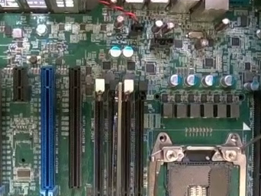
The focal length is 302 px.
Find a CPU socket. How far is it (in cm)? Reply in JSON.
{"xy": [198, 195], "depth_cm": 23.3}
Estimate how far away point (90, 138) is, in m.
0.23
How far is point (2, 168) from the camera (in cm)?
22.9
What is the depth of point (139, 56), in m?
0.23
